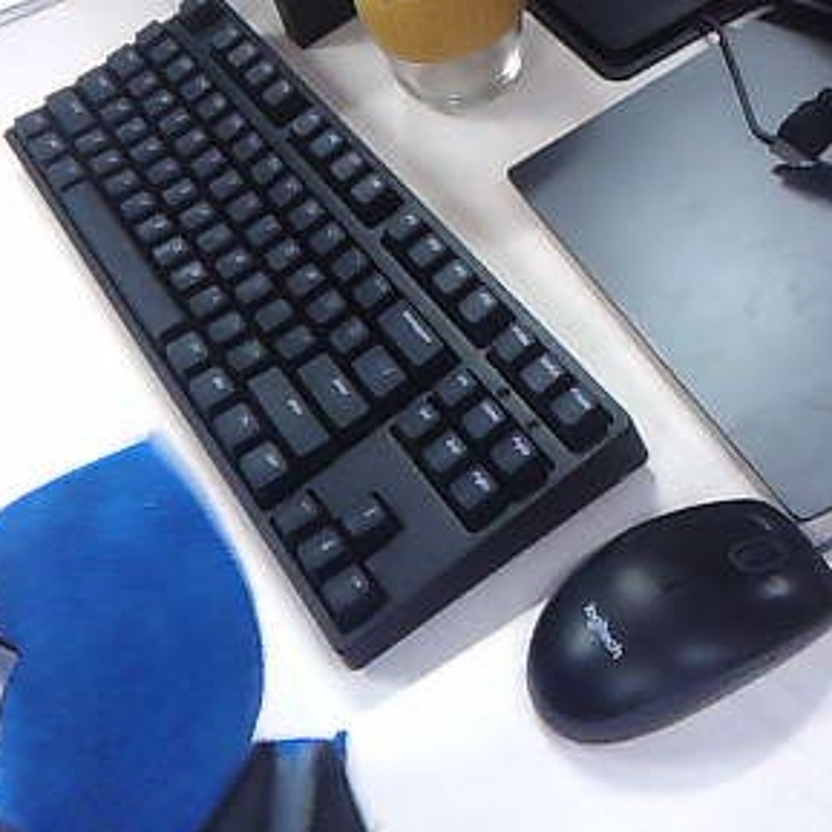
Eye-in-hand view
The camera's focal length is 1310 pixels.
Operator: To pick up the black mouse, how wide is it across, in centimetres?
Robot: 6.1cm
Operator: Length of the black mouse, in centimetres?
Robot: 10.8cm
Operator: How much is the width of the black keyboard, in centimetres?
Robot: 13.0cm
